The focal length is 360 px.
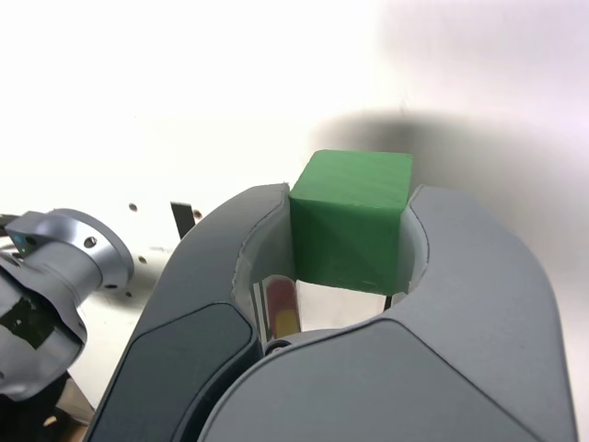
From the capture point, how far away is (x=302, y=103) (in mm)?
233

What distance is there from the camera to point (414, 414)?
0.164ft

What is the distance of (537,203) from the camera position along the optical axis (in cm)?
23.3

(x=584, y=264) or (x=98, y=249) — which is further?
(x=98, y=249)

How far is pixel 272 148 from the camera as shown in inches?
10.14

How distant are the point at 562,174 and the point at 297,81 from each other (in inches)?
6.83

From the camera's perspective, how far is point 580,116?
0.651 ft

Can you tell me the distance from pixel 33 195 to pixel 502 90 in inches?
15.97

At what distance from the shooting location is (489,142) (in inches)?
8.60

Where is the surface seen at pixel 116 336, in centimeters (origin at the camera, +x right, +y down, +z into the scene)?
(-23.4, 15.3, 47.6)

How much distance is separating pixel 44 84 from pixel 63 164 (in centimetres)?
7.2

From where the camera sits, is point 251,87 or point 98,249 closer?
point 251,87

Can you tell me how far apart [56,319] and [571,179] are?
1.326 ft

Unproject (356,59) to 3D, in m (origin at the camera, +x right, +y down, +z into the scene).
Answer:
(0.038, -0.095, 0.210)

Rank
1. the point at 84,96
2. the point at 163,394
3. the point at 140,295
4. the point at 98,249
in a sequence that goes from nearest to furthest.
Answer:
1. the point at 163,394
2. the point at 84,96
3. the point at 98,249
4. the point at 140,295

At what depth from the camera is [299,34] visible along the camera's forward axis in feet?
0.688

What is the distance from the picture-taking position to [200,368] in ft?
0.208
